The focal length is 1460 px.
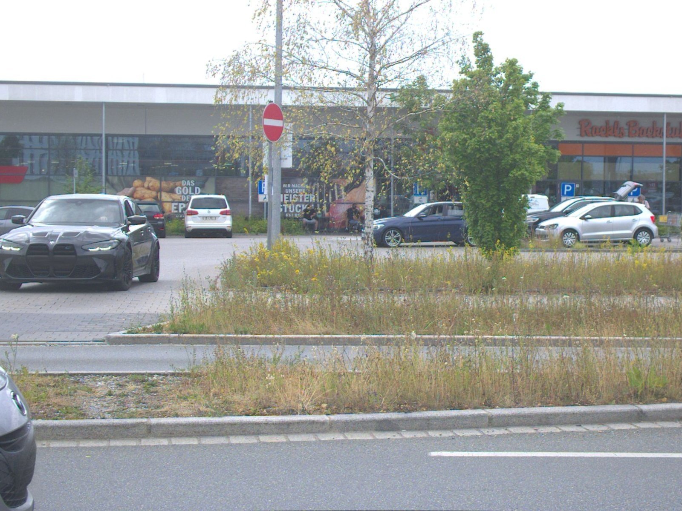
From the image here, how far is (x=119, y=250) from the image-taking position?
2084 cm

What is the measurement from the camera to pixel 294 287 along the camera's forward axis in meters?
17.4

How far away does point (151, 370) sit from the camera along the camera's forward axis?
12.8 meters

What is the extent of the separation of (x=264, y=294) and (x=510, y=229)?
41.8 ft

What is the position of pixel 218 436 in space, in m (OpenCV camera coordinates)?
(-0.74, 1.09, 8.86)

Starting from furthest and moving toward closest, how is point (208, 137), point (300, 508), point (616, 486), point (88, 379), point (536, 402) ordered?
point (208, 137)
point (88, 379)
point (536, 402)
point (616, 486)
point (300, 508)

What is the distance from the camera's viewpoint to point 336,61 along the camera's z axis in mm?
23913

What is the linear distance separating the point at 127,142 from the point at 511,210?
136 feet

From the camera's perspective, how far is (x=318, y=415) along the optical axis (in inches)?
367

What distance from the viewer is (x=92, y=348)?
1491cm

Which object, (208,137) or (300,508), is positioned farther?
(208,137)

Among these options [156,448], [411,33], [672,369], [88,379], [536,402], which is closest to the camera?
[156,448]

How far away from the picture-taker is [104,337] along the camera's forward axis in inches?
614

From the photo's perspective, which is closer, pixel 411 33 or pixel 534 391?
pixel 534 391

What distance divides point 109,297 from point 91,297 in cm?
24

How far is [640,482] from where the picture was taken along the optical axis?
786 centimetres

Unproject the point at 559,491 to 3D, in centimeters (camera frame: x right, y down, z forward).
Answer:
(115, 123, 766)

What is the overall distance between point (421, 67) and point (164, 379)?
564 inches

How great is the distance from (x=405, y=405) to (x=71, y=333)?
710 centimetres

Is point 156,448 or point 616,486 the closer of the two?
point 616,486

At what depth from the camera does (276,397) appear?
9.77 meters

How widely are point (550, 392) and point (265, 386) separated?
6.44 feet

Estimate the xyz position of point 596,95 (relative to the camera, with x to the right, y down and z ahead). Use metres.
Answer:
(11.65, -7.25, 66.38)
